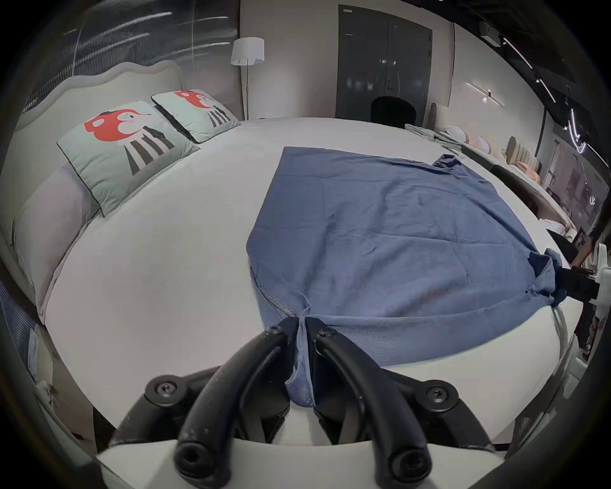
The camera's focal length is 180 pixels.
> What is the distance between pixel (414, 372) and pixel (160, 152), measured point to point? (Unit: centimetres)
68 centimetres
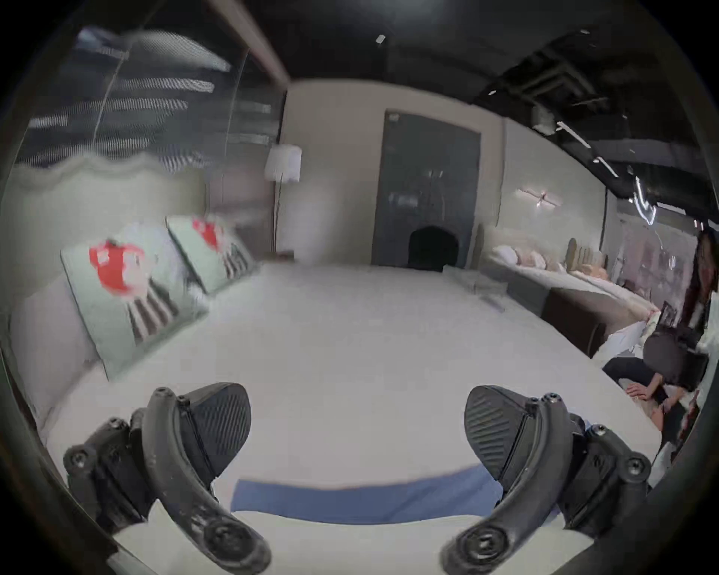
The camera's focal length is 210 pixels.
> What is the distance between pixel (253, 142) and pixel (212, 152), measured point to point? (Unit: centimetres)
75 centimetres
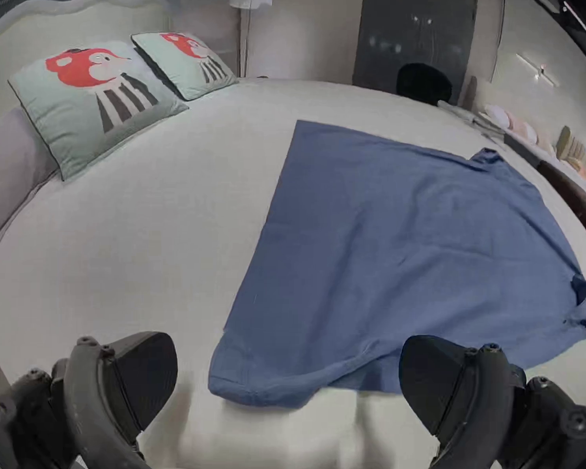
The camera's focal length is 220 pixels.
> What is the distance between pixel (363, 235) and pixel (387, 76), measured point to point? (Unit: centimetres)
286 centimetres
